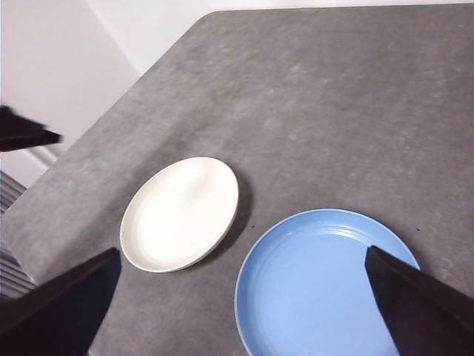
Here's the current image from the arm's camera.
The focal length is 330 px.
Query: sideways + vertical offset from gripper axis to the blue plate at [326, 285]
I need it in centimeters. No need to be exact. Answer in a sentence.
Result: 9 centimetres to the right and 18 centimetres down should do it.
Query: Relative to where the hand is now, is the white plate at [182, 213] left or right? Tell me briefly.
Result: Hmm, left.
Query: how much further does the gripper need to advance to be level with the white plate at [182, 213]
I need it in centimeters. No need to be exact. Tell me briefly.
Result: 36 centimetres along the approach axis.
Query: How far must I push the gripper forward so the fingertips line up with the blue plate at [326, 285] (centimeters)? No need to be exact. Tell me briefly.
Result: Approx. 20 centimetres.
